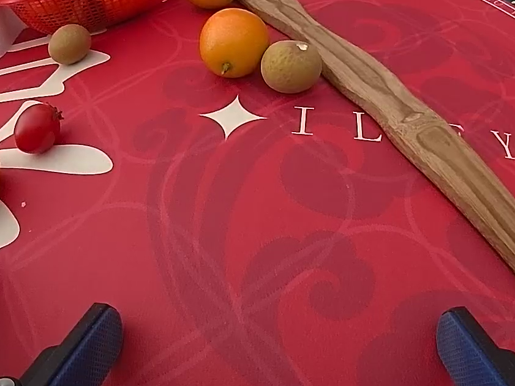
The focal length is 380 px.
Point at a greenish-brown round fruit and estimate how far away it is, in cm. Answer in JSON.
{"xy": [292, 64], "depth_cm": 15.8}
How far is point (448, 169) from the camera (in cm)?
13.9
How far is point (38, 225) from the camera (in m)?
0.132
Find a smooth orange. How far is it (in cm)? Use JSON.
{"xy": [234, 37], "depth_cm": 16.0}
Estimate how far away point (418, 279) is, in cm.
12.1
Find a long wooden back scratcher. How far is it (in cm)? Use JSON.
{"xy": [425, 139], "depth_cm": 14.8}
